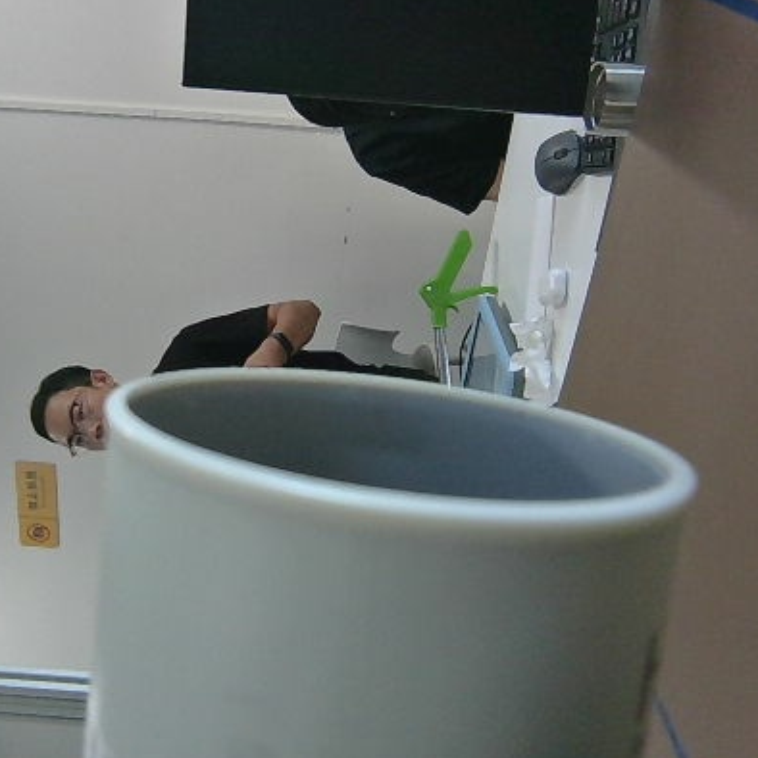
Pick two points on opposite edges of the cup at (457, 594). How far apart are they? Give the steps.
Actual size: about 7.9 cm
Edge pixels: (100, 571), (664, 608)
Size in the image = sqrt((664 - 100)^2 + (608 - 571)^2) = 565 px
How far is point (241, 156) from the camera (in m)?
2.710
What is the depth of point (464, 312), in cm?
149.8
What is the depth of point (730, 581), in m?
0.506
